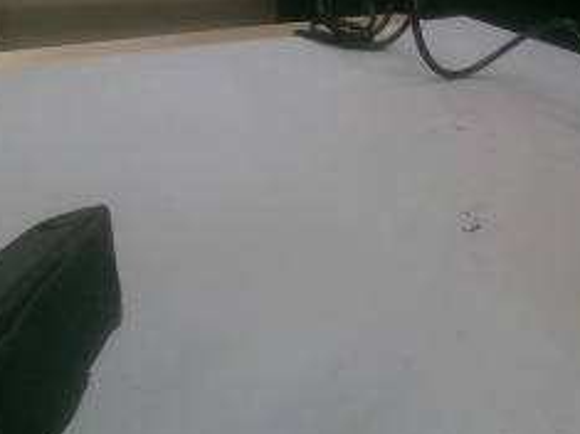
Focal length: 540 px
How much distance lies between the surface at (554,203) and the surface at (297,48), point to point? (Unit: millimetres) 286
camera to the surface at (317,287) distance pls
(Unit: millimetres) 229
is the surface at (428,297) further away than 390mm from cam No
Camera distance of the surface at (554,203)? (Unit: millimetres) 309
Tell me the distance between the camera and the surface at (443,141). (Unit: millimetres) 363
Checking: how far is the surface at (297,48) from my camera right now? (Unit: millimetres) 500
What depth would a depth sensor at the camera report for the surface at (188,272)? (Unit: millimetres) 228
Looking at this photo, what's the depth of the surface at (559,72)? (Unit: millimetres) 529
